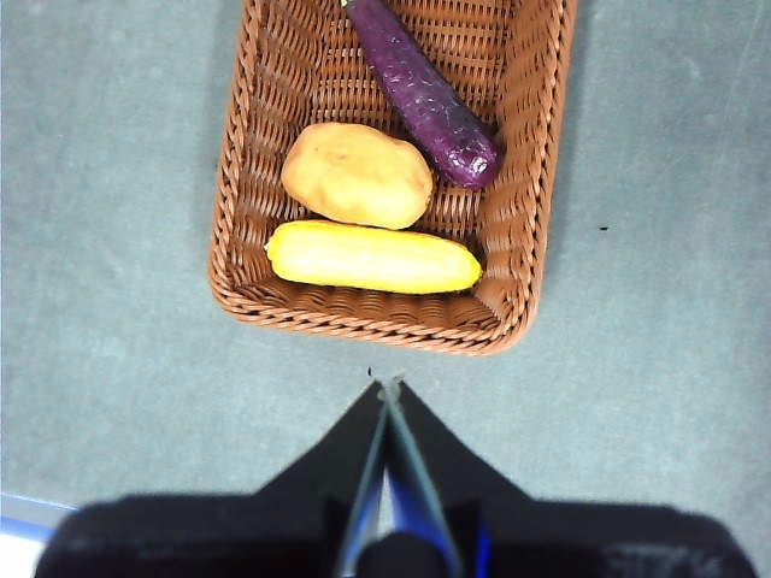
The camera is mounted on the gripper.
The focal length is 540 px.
<question>Longest side of the long yellow vegetable — how long?
[1] 24.0 centimeters [2] 13.3 centimeters</question>
<answer>2</answer>
<question>What would the brown potato measure tip to tip?
[1] 4.6 centimeters [2] 8.8 centimeters</question>
<answer>2</answer>
<question>Set the gripper width for the brown potato: how wide is it?
[1] 0.6 centimeters [2] 5.6 centimeters [3] 1.3 centimeters [4] 2.7 centimeters</question>
<answer>2</answer>
<question>Hey, how wide's the long yellow vegetable?
[1] 3.7 centimeters [2] 15.7 centimeters [3] 1.8 centimeters [4] 7.7 centimeters</question>
<answer>1</answer>
<question>Tell me the distance between the long yellow vegetable at (371, 255) and the dark-purple eggplant at (424, 95).
[1] 5.5 centimeters [2] 10.3 centimeters [3] 19.2 centimeters [4] 2.9 centimeters</question>
<answer>2</answer>
